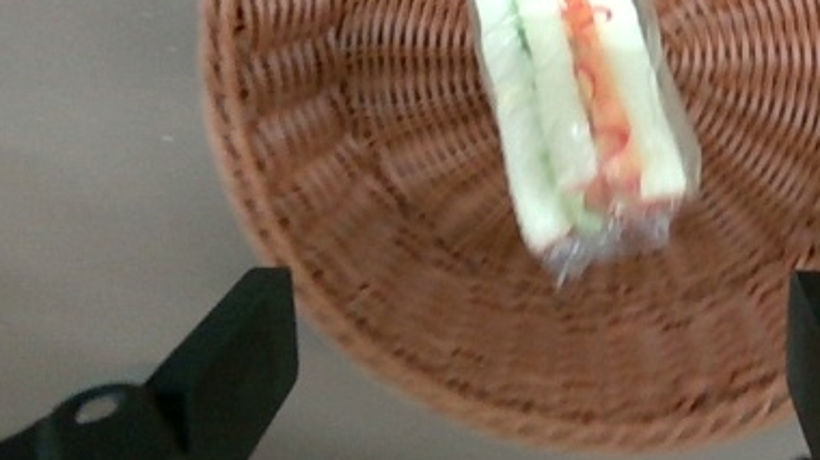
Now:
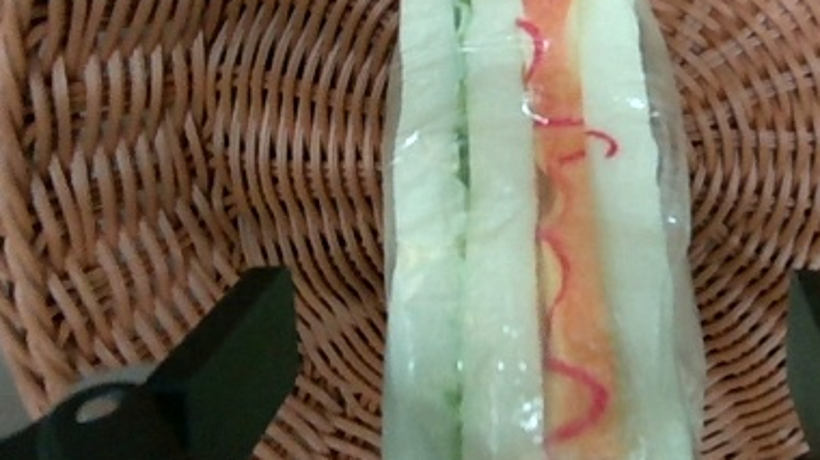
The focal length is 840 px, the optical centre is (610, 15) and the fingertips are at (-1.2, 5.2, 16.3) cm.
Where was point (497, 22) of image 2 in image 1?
out of view
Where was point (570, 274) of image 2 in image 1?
[596, 84]
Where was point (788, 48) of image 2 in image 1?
out of view
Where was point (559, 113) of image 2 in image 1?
[574, 2]
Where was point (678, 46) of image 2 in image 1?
out of view
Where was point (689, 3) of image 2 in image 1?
out of view
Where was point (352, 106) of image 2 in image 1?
[442, 55]
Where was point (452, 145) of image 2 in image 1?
[514, 31]
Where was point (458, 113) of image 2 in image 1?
[514, 15]
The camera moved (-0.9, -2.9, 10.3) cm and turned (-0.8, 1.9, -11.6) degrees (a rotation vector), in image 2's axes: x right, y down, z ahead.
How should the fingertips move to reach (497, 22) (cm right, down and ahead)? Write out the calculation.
Same point in image 1: out of view, so can't triangulate
Depth ≈ 15.9 cm
Right of the camera = (x − centre x) × depth / focal length = (497 − 610) × 15.9 / 840 = -2.1 cm
Down from the camera = (y − centre y) × depth / focal length = (22 − 15) × 15.9 / 840 = 0.1 cm
From the fingertips = (right, down, depth) − fingertips = (-2.1, 0.1, 15.9) − (-1.2, 5.2, 16.3) = (-0.9, -5.1, -0.4) cm
Is that point where the fingertips would close? no
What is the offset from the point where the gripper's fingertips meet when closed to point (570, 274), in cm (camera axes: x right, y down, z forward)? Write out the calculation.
Same point in image 1: (596, 84)
Lens distortion: small
With the camera's turn undone = (596, 84) rotated by (0.8, -1.9, 11.6) degrees = (556, 65)
Parallax in y = 65 − 274 = -209 px
Pixels from centre = 65 − 15 = 50 px
Depth = (focal length × move down − pixels from centre × move ahead) / parallax = (840 × (-2.9) − 50 × 10.3) / (-209) = (-2436 − 515) / (-209) = -2951 / (-209) = 14.1 cm
Right of the camera = (x − centre x) × depth / focal length = (570 − 610) × 14.1 / 840 = -0.7 cm
Down from the camera = (y − centre y) × depth / focal length = (274 − 15) × 14.1 / 840 = 4.3 cm
From the fingertips = (right, down, depth) − fingertips = (-0.7, 4.3, 14.1) − (-1.2, 5.2, 16.3) = (0.5, -0.9, -2.2) cm
Is that point where the fingertips would close? maybe
